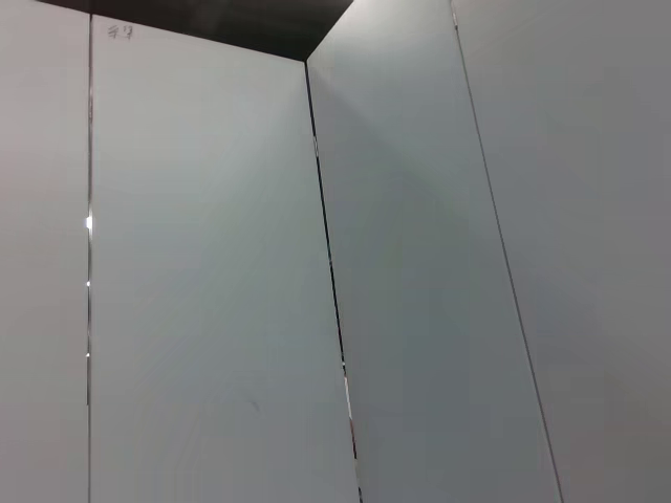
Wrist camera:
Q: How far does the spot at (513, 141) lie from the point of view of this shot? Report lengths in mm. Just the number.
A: 799
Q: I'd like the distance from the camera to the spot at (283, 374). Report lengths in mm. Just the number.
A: 1073
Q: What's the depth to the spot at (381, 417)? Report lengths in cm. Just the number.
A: 103.8
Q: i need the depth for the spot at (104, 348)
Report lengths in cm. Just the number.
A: 94.9
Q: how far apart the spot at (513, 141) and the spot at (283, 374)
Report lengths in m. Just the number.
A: 0.541
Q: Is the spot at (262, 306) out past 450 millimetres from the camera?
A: yes
